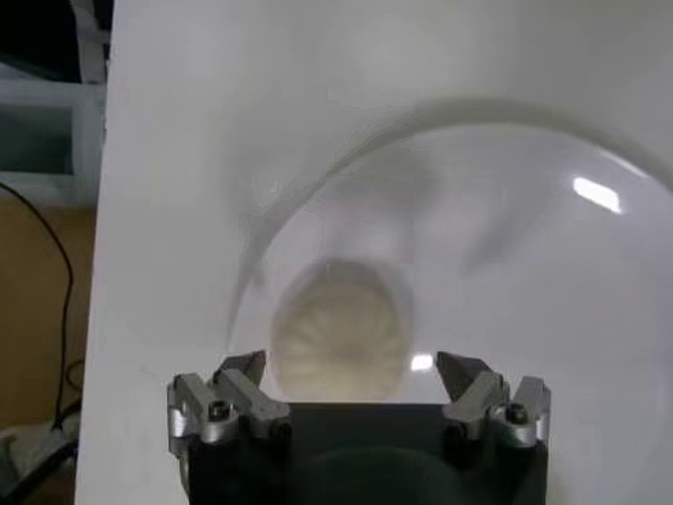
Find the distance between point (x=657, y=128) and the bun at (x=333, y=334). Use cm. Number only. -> 24.7
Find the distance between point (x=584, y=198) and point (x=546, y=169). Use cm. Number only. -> 3.1
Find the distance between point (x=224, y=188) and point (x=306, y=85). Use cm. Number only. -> 8.7
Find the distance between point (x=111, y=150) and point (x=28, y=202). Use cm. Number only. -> 76.5
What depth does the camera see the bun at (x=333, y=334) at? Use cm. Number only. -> 29.0
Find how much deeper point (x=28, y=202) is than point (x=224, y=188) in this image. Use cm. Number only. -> 60.0
